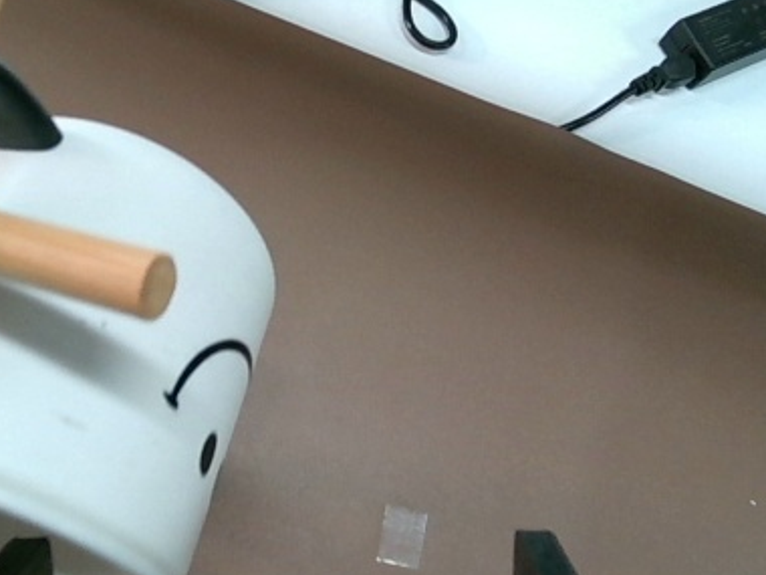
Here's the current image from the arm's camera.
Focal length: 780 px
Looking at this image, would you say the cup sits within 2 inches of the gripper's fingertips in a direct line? no
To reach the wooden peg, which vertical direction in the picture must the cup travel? up
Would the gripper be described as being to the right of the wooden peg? yes
